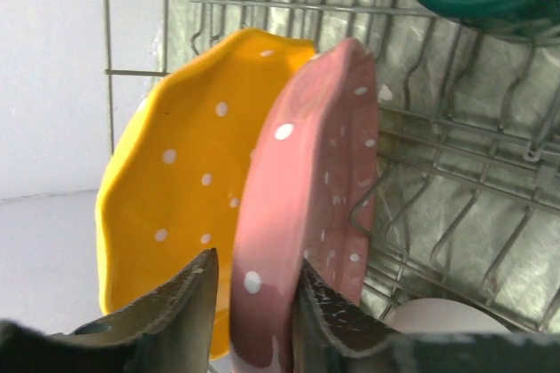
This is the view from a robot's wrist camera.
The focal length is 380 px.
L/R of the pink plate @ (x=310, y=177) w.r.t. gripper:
right
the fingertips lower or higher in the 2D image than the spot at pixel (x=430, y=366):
higher
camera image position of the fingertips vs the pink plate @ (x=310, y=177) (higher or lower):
lower
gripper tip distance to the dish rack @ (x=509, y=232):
16.1cm
